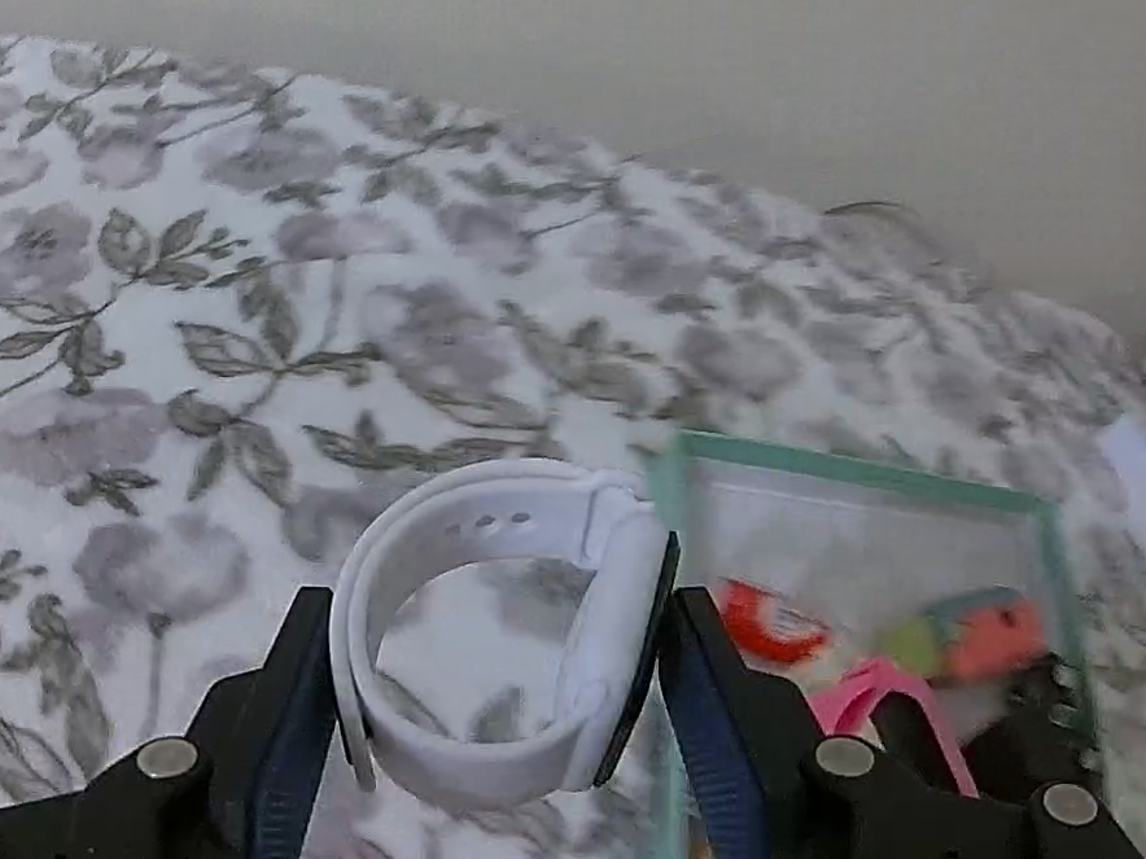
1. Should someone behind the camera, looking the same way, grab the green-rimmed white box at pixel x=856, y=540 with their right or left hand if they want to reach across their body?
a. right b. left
b.
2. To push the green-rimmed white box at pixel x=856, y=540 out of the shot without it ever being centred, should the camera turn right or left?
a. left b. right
a.
